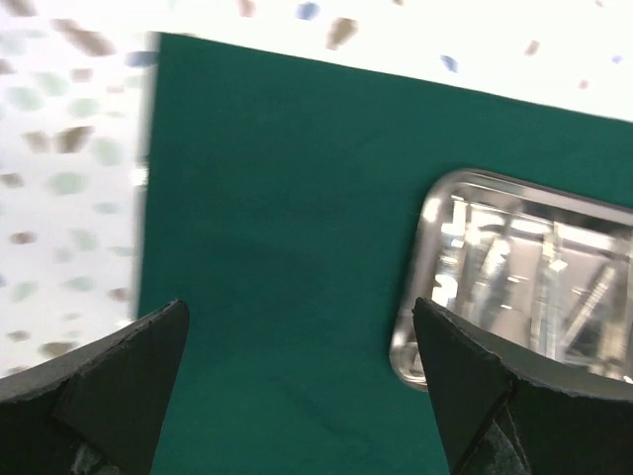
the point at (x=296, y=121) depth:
10in
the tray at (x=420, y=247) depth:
11in
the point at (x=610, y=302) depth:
12in
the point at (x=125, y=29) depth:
9in
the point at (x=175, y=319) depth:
5in
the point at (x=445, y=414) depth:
5in
